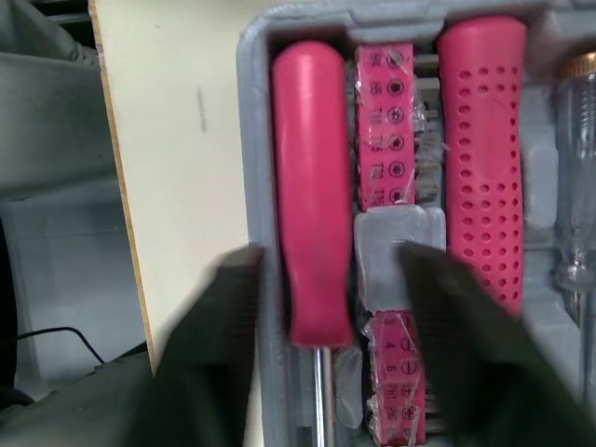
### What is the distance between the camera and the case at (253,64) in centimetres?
The case at (253,64) appears at a camera distance of 10.2 cm.

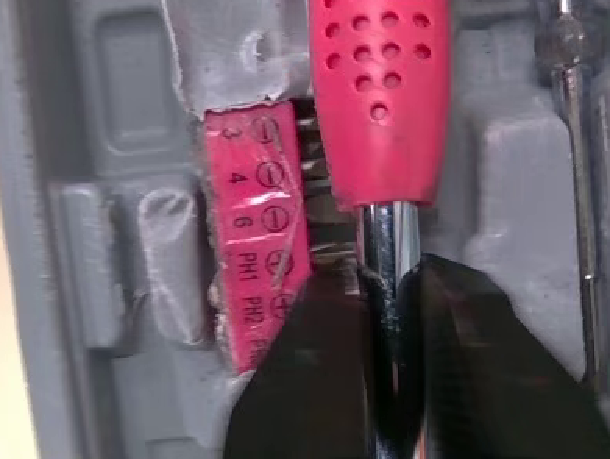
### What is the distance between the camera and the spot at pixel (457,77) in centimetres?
The spot at pixel (457,77) appears at a camera distance of 10.2 cm.

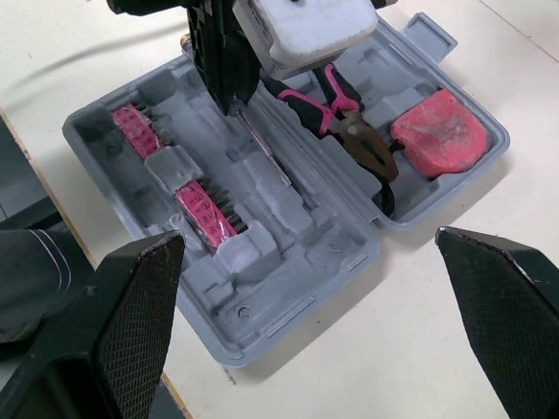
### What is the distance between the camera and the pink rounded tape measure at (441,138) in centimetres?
The pink rounded tape measure at (441,138) appears at a camera distance of 25.4 cm.

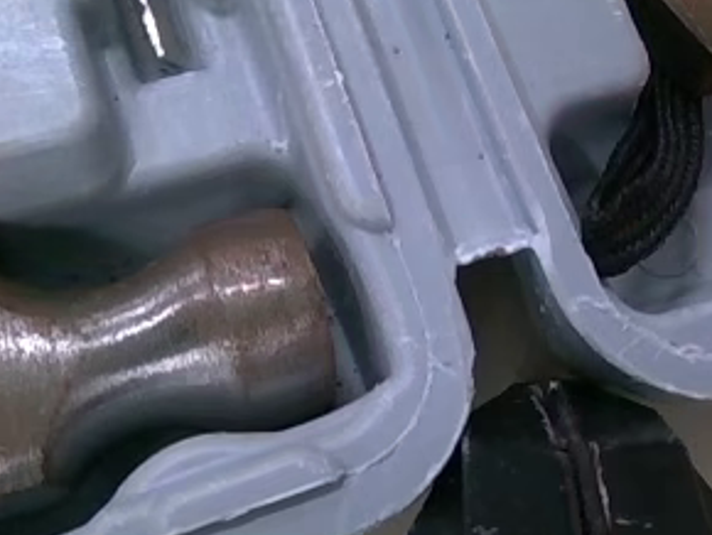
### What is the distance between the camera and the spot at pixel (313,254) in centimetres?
The spot at pixel (313,254) appears at a camera distance of 8.7 cm.

